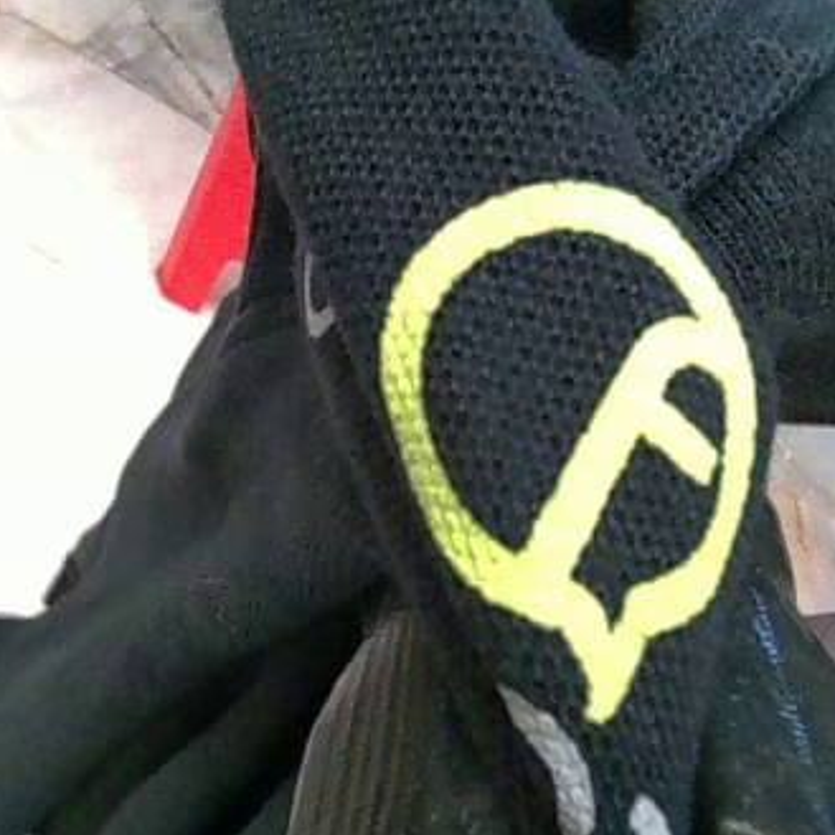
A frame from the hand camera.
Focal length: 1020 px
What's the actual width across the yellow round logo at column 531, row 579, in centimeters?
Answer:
2.6 centimeters
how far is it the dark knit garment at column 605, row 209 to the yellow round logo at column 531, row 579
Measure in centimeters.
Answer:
2.2 centimeters
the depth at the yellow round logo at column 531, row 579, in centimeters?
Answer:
5.7 centimeters
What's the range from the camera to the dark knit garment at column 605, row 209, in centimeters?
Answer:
6.0 centimeters
